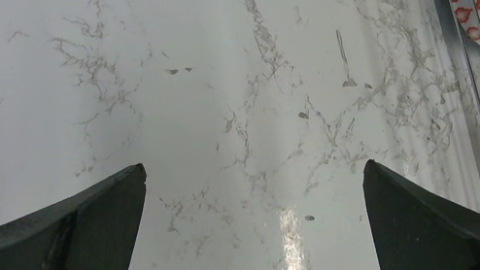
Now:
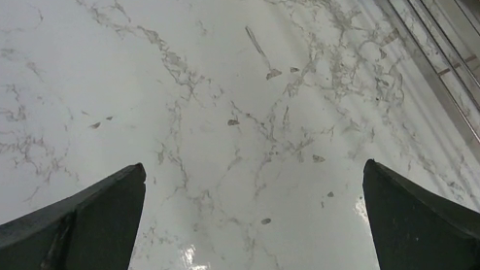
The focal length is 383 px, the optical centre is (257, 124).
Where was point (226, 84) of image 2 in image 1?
[307, 77]
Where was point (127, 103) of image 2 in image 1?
[210, 61]
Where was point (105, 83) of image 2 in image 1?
[193, 32]
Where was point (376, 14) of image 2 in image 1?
[446, 62]
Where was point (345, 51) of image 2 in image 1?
[413, 86]
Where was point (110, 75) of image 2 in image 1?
[200, 26]
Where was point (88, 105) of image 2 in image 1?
[171, 48]
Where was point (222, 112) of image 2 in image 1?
[296, 102]
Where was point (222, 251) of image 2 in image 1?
[263, 234]
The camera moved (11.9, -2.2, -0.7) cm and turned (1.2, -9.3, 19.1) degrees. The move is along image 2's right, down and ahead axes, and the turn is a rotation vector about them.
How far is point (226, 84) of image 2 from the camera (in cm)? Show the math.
Same point in image 1: (307, 77)
Lens distortion: small
With the camera's turn undone = (307, 77) rotated by (-1.2, 9.3, -19.1) degrees = (353, 59)
Shift in x = 353 - 226 = 127 px
Pixels from centre = 353 - 257 = 96 px
Depth = (focal length * move right - pixels from centre * move ahead) / shift = (383 * 11.9 - 96 * (-0.7)) / 127 = (4557.7 - (-67.2)) / 127 = 4624.9 / 127 = 36.4 cm
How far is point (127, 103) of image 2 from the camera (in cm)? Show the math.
Same point in image 1: (210, 61)
Lens distortion: small
With the camera's turn undone = (210, 61) rotated by (-1.2, 9.3, -19.1) degrees = (255, 78)
Shift in x = 255 - 127 = 128 px
Pixels from centre = 255 - 257 = -2 px
Depth = (focal length * move right - pixels from centre * move ahead) / shift = (383 * 11.9 - (-2) * (-0.7)) / 128 = (4557.7 - 1.4) / 128 = 4556.3 / 128 = 35.6 cm
